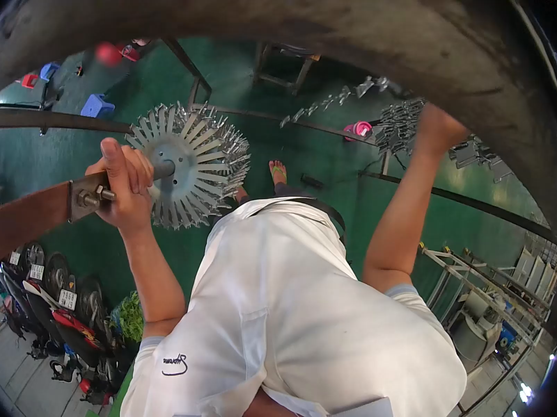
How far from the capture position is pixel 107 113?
1099mm

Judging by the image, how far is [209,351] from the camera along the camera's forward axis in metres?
0.164

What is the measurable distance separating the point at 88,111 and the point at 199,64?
1.154m

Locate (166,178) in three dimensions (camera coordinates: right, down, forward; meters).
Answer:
(-0.185, -0.051, 0.320)

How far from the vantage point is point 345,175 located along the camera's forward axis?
1.540 m

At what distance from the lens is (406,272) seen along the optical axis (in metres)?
0.307

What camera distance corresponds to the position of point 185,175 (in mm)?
324

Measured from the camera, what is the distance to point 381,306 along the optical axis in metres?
0.170

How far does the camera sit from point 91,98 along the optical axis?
0.993 metres

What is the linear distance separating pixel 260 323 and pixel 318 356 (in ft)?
0.207

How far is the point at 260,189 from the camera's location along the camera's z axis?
1.426 m

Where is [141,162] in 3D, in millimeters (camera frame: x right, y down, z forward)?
(-144, -49, 188)

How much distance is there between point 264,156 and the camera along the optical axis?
1.375m

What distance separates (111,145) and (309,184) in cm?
140.9

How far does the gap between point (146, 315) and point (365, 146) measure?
1.631 m

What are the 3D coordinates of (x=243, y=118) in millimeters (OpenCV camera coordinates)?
(-214, -573, 1260)
